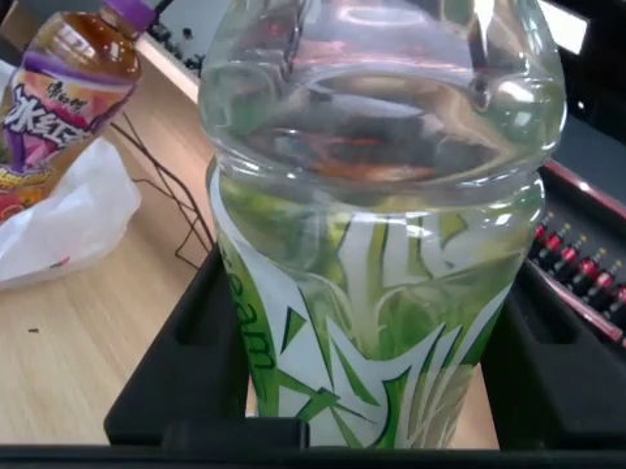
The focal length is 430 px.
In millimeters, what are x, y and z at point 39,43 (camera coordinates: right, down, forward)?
(-170, -119, 267)

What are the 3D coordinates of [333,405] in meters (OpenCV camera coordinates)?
(0.004, 0.034, 0.083)

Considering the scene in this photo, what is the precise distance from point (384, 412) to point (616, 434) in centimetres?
3.9

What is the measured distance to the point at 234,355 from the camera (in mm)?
83

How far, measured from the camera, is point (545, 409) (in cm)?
6.7

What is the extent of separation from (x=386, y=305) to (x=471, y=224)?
0.020 m

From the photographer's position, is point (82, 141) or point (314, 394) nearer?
point (314, 394)

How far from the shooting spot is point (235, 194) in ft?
0.252

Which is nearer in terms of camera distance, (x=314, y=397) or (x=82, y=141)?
(x=314, y=397)

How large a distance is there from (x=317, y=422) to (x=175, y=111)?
0.690m

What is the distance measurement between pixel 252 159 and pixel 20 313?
11.66 inches

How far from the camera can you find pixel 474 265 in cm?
7.1

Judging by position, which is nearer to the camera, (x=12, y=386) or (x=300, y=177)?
(x=300, y=177)

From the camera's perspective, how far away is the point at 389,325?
74mm

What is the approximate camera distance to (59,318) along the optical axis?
0.312 metres

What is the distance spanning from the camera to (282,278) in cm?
7.5

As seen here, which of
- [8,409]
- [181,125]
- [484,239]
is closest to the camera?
[484,239]

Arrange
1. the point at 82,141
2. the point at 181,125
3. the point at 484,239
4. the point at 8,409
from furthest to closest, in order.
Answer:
1. the point at 181,125
2. the point at 82,141
3. the point at 8,409
4. the point at 484,239

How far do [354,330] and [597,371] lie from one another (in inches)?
1.70

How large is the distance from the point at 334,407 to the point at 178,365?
3.1cm

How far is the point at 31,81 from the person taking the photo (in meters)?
0.263

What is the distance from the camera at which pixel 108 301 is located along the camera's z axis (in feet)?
1.199

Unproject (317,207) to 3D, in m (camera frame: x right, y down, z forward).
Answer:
(0.001, -0.004, 0.070)
